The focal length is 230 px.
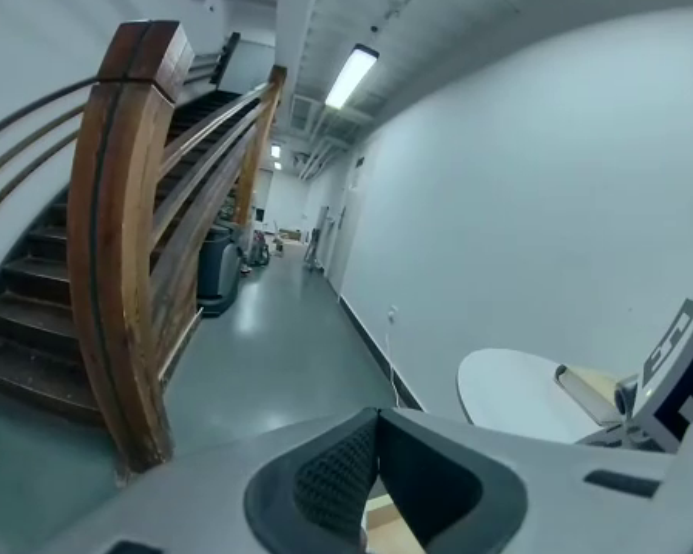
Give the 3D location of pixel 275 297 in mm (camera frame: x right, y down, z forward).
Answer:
(-752, 205, 2434)

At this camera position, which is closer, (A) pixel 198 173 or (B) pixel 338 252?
(A) pixel 198 173

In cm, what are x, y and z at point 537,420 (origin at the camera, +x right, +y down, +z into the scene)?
(27.9, 20.9, 23.8)

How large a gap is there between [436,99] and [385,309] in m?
1.677

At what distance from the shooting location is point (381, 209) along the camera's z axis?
2070 millimetres

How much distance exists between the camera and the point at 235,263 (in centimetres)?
188.8

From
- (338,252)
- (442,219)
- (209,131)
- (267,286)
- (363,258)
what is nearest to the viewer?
(209,131)

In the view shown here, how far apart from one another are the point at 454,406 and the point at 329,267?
8.916 feet

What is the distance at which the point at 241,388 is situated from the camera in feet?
3.676

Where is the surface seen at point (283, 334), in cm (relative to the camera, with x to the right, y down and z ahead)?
(-49.7, 43.7, 176.2)

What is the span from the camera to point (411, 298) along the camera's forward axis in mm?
1416

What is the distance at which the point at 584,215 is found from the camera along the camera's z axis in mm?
538

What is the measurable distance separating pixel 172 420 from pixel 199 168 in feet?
3.571

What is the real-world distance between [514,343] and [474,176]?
0.849 metres

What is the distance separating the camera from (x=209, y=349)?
135.0 centimetres

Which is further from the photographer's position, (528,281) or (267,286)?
(267,286)

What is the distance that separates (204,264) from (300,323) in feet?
2.954

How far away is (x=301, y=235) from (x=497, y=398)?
4187mm

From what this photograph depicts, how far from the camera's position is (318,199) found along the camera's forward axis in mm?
4077

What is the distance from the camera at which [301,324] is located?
1.980 m

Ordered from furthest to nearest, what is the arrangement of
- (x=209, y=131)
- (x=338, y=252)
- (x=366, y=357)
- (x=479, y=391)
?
1. (x=338, y=252)
2. (x=366, y=357)
3. (x=209, y=131)
4. (x=479, y=391)

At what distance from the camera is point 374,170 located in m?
2.424
